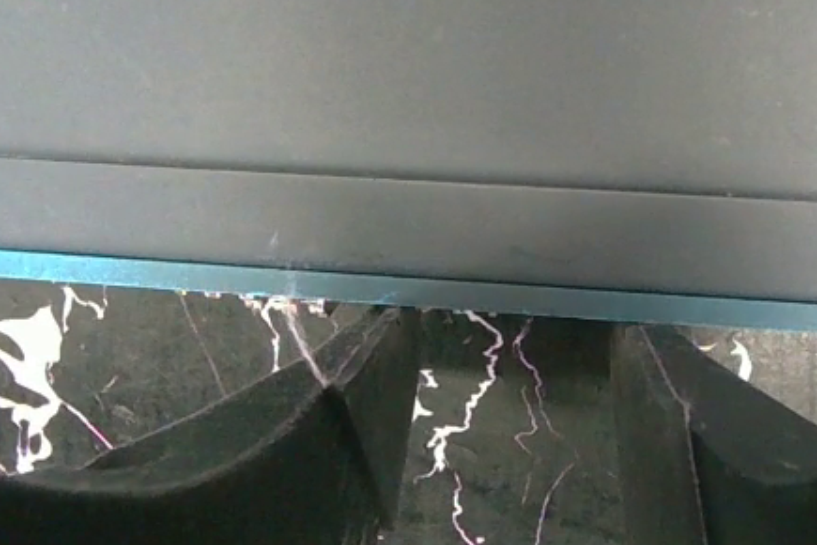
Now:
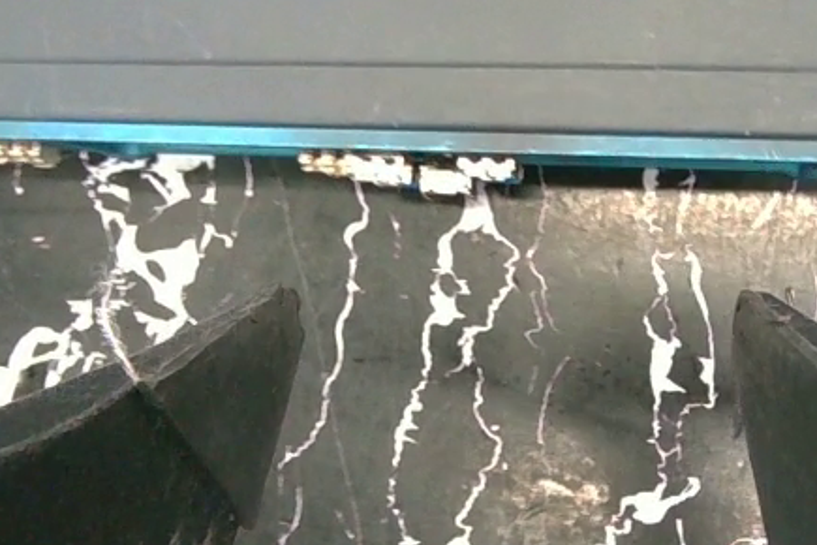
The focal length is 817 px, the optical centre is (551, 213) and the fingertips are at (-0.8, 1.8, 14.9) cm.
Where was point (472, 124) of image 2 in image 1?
[427, 272]
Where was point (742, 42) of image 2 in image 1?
out of view
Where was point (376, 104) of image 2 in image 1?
[274, 234]
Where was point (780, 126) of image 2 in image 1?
out of view
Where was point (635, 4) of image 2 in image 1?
[702, 88]
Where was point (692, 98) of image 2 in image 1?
[784, 245]
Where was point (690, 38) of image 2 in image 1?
[787, 148]
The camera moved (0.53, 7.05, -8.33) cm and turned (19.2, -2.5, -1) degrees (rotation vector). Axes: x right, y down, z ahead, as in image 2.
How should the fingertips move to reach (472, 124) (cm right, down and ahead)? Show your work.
Same point in image 1: (427, 272)
Lens distortion: small
Without the rotation = (427, 272) rotated by (-19.2, 2.5, 1) degrees = (451, 562)
Parallax in y = 562 - 124 = 438 px
Pixels from centre = 562 - 213 = 349 px
Depth = (focal length * move down - pixels from centre * move ahead) / parallax = (817 * 7.05 - 349 * (-8.33)) / 438 = (5759.85 - (-2907.17)) / 438 = 8667.02 / 438 = 19.8 cm
Right of the camera = (x - centre x) * depth / focal length = (472 - 551) * 19.8 / 817 = -1.9 cm
Down from the camera = (y - centre y) * depth / focal length = (124 - 213) * 19.8 / 817 = -2.2 cm
Offset = (right, down, depth) - fingertips = (-1.9, -2.2, 19.8) - (-0.8, 1.8, 14.9) = (-1.1, -4.0, 4.9) cm
Between the fingers? no
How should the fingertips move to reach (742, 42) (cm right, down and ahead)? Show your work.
Same point in image 1: out of view, so can't triangulate
Estimated depth: about 19.1 cm
Right of the camera = (x - centre x) * depth / focal length = (742 - 551) * 19.1 / 817 = 4.5 cm
Down from the camera = (y - centre y) * depth / focal length = (42 - 213) * 19.1 / 817 = -4.0 cm
Offset = (right, down, depth) - fingertips = (4.5, -4.0, 19.1) - (-0.8, 1.8, 14.9) = (5.3, -5.8, 4.2) cm
Between the fingers? no
